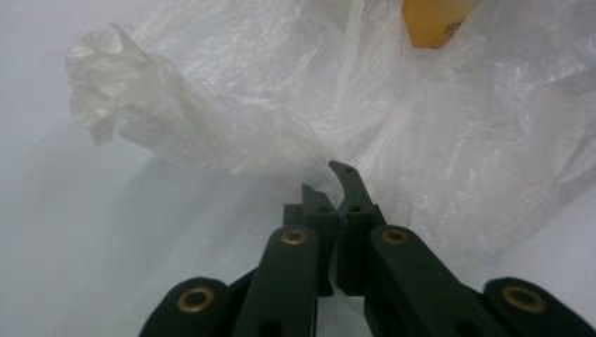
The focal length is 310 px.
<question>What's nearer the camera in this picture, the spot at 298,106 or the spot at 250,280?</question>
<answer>spot at 250,280</answer>
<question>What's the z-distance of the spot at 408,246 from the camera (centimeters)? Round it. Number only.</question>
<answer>7</answer>
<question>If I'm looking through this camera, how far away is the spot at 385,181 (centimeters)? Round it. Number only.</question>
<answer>12</answer>
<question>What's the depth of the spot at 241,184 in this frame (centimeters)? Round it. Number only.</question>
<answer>10</answer>
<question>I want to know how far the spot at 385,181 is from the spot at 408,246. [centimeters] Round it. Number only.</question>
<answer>5</answer>
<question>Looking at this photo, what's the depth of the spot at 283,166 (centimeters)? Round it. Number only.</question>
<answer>11</answer>
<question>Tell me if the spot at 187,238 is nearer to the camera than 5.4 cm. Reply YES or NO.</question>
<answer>NO.</answer>
